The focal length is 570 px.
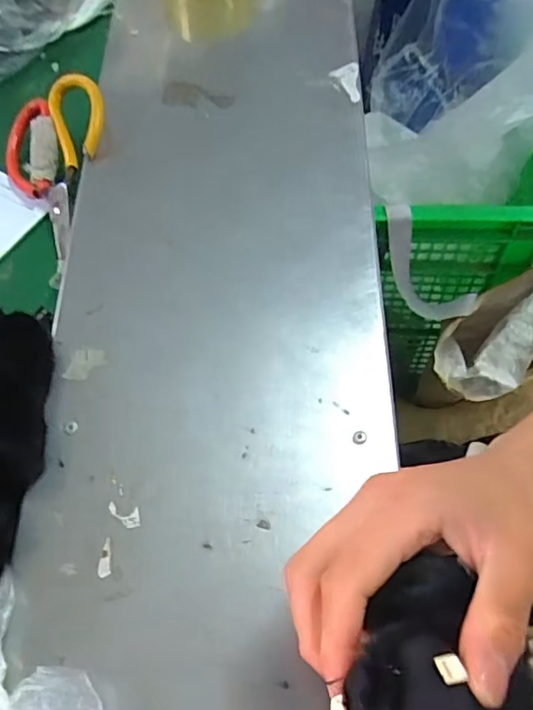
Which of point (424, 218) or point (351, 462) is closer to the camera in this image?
point (351, 462)

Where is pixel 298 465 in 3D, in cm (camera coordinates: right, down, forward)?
(2.0, 7.2, 35.5)

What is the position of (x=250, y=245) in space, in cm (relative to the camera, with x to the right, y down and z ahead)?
(-1.3, -7.9, 46.4)

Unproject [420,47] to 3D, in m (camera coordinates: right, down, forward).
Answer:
(0.215, -0.418, 0.908)

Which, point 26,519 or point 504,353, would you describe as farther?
point 504,353

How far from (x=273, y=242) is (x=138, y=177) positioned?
134 mm

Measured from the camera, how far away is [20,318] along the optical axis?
0.414m

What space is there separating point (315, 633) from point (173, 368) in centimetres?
23.0

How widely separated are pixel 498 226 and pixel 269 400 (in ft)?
1.642

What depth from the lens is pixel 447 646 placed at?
18.6 cm

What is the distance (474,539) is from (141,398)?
0.811 ft

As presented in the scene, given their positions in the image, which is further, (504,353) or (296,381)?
(504,353)

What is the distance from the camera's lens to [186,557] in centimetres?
32.3

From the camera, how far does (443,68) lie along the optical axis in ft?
2.940

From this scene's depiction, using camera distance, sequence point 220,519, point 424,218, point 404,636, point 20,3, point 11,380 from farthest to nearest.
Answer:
1. point 424,218
2. point 20,3
3. point 11,380
4. point 220,519
5. point 404,636

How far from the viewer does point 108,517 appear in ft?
1.117

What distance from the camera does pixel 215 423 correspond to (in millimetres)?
375

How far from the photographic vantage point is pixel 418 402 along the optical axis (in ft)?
3.114

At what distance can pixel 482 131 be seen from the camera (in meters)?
0.673

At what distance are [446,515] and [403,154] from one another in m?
0.549

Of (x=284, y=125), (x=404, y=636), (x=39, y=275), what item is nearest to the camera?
(x=404, y=636)

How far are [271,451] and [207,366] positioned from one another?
0.256 feet

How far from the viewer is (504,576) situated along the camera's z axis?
20.1 centimetres
